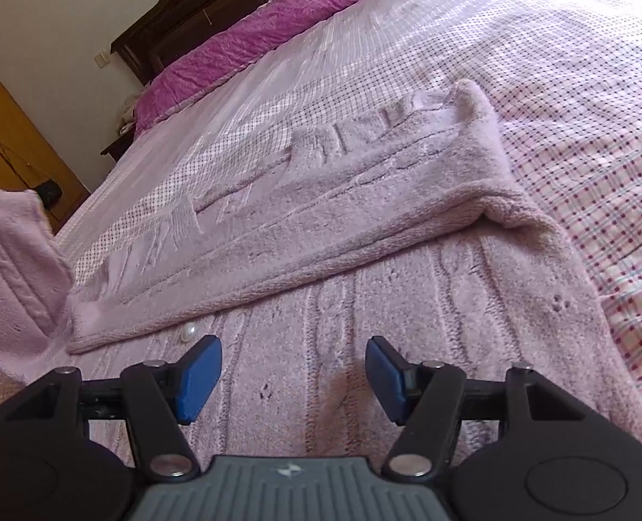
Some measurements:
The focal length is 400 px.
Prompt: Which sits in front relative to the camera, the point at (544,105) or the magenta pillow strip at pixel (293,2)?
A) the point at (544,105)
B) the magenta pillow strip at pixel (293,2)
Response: A

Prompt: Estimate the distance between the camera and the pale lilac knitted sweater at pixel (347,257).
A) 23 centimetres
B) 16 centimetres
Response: A

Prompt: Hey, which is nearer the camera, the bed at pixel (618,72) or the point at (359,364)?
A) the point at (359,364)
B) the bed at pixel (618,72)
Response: A

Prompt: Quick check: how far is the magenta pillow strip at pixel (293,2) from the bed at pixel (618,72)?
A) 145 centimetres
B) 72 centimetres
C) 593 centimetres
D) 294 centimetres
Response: A

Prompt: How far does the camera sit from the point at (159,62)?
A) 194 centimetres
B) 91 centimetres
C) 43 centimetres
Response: A

